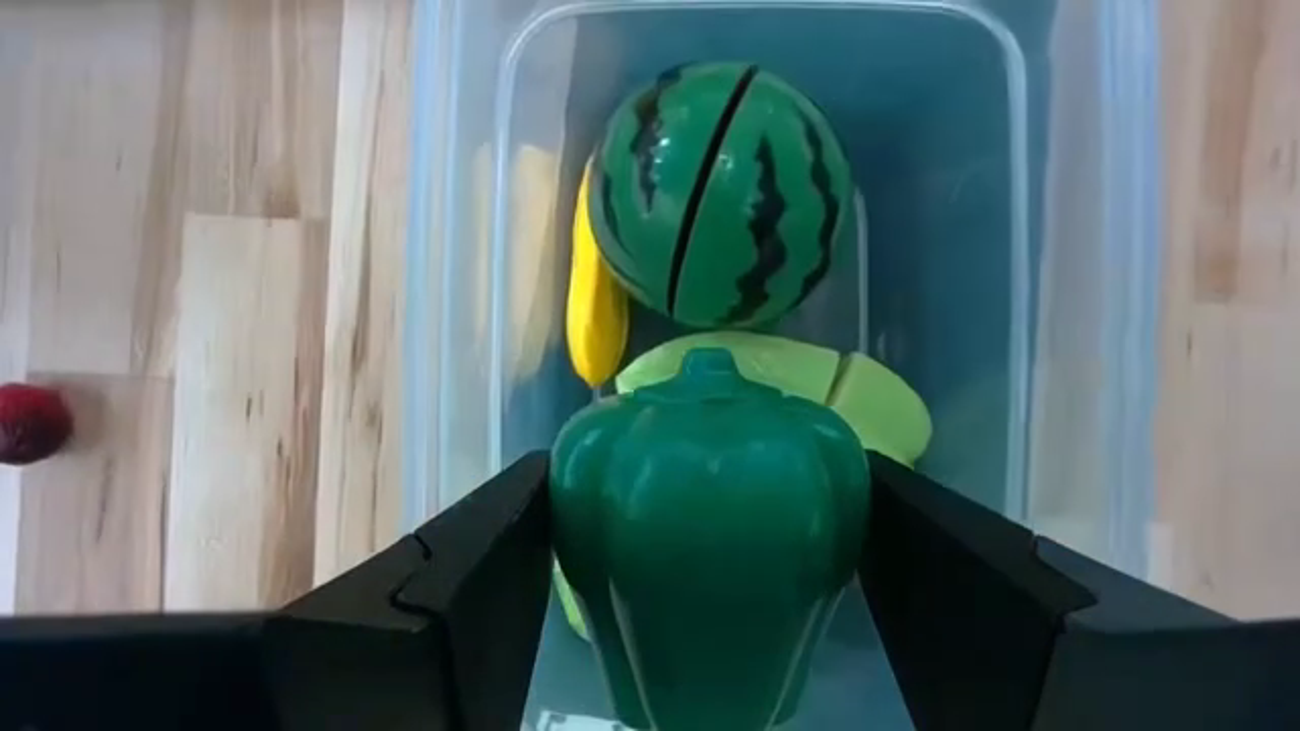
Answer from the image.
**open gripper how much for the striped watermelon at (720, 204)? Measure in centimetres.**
5.6 centimetres

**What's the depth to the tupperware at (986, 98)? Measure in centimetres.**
14.5 centimetres

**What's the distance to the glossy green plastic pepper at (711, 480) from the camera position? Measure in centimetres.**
8.3 centimetres

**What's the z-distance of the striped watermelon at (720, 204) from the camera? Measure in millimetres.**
132 millimetres

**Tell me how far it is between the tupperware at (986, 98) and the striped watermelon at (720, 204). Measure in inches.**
2.7 inches

